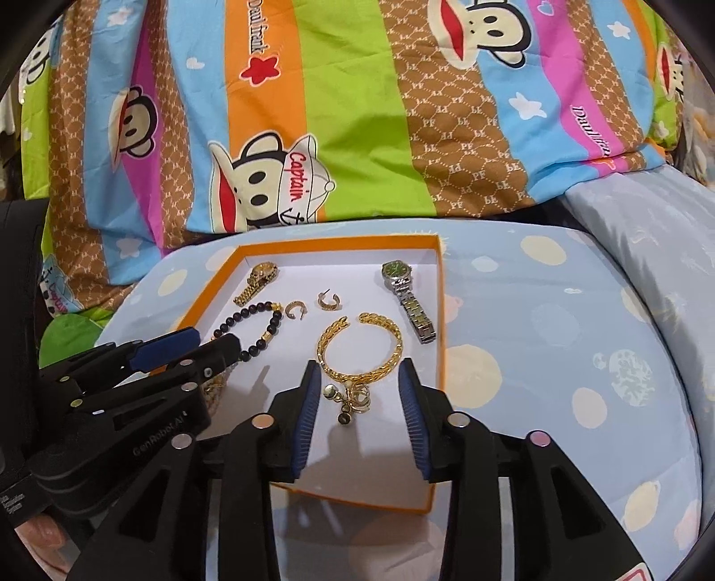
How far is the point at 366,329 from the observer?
204 mm

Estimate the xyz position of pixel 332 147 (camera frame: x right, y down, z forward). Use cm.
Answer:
(-3.8, -22.3, 35.7)

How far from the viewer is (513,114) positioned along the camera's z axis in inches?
11.76

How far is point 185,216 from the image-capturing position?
1.354 ft

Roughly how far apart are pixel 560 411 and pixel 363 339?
14.5 centimetres

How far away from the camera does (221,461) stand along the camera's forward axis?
6.2 centimetres

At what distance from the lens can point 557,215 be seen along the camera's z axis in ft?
0.94

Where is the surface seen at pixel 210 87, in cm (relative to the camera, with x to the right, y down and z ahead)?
(-25.0, -35.9, 31.0)

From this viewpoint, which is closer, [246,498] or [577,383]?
[246,498]

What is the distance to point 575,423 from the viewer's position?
0.12m

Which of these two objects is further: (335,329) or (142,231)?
(142,231)

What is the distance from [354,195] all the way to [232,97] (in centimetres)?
27.6

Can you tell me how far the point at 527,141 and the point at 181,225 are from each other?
1.907ft

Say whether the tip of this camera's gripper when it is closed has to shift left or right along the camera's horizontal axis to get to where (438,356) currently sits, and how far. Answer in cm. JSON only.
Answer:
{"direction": "right", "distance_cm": 4.9}

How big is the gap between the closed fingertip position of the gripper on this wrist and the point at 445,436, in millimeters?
62

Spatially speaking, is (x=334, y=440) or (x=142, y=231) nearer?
(x=334, y=440)

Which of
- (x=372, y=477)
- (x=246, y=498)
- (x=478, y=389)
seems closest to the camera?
(x=246, y=498)

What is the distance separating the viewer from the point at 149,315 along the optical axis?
0.27 m

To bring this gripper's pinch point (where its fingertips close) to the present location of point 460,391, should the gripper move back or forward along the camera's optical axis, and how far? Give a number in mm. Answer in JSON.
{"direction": "forward", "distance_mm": 26}

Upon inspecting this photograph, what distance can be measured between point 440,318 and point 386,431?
0.256ft

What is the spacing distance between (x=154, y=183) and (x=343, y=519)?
653 millimetres

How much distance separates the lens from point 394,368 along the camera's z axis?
17.6 cm

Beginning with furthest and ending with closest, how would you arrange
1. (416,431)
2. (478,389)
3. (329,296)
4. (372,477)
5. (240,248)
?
(240,248), (329,296), (478,389), (372,477), (416,431)

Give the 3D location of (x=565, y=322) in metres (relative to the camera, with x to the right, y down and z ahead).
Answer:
(0.158, 0.017, 0.169)

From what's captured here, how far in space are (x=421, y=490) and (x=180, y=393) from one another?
0.12 metres

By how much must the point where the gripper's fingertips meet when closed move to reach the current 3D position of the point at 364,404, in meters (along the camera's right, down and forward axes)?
(0.002, 0.026, 0.031)

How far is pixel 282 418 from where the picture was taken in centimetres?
8.1
